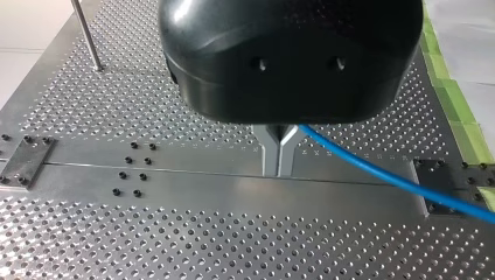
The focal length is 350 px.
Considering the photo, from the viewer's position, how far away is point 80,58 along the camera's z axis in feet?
2.380

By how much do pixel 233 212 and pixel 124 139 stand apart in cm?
22.9

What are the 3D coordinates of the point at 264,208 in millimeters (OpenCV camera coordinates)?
(18, 82, 506)

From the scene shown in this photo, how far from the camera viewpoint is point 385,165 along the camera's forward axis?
0.562 m

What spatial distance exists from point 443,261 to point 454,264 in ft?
0.048

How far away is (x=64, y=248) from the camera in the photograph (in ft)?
1.516

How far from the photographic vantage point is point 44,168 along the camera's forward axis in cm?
54.3

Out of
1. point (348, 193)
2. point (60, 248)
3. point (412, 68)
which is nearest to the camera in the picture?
point (60, 248)

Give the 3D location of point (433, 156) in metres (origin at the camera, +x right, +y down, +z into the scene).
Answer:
(0.294, 0.009, 0.575)

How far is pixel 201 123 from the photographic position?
0.615 m

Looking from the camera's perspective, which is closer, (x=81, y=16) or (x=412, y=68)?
(x=81, y=16)

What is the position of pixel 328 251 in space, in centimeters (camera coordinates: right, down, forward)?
(10.1, 13.2, 46.7)

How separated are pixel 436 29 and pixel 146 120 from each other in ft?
2.248

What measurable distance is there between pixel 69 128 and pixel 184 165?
0.213 meters

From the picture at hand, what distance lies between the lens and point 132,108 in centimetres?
63.2

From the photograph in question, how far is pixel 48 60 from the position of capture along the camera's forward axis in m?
0.720

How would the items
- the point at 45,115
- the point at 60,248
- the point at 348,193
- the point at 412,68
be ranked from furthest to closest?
the point at 412,68 > the point at 45,115 > the point at 348,193 > the point at 60,248

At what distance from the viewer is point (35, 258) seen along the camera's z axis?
17.87 inches

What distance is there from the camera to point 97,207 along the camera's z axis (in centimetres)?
50.2

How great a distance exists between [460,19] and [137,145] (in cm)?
81.4

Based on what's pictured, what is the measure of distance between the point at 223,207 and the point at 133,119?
0.785 feet

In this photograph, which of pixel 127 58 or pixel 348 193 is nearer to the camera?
pixel 348 193

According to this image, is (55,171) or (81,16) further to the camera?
(81,16)
